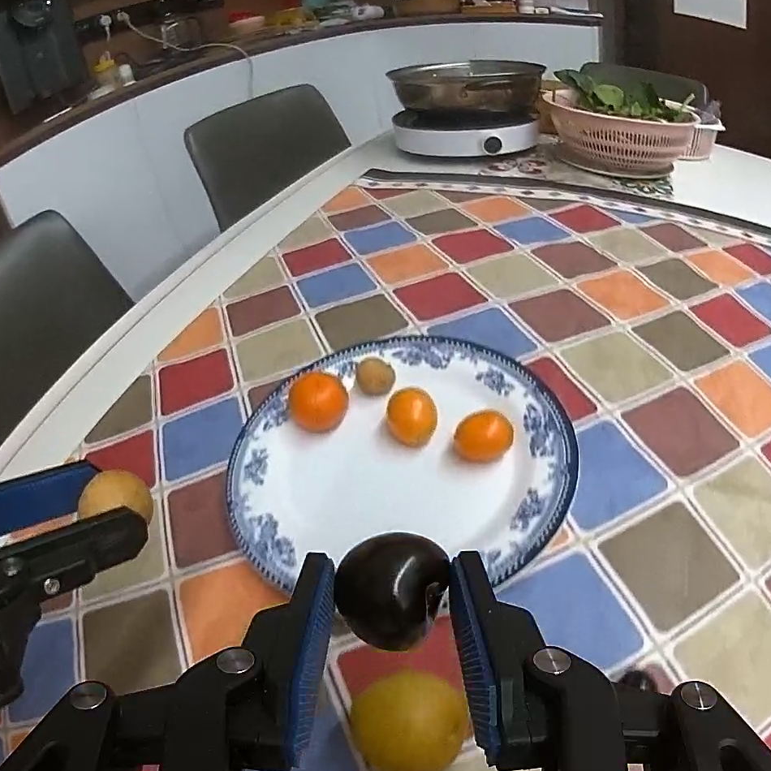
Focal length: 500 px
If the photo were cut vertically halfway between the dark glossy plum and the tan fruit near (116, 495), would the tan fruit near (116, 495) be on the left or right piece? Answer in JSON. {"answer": "left"}
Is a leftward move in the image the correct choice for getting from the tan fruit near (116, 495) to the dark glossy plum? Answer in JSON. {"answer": "no"}
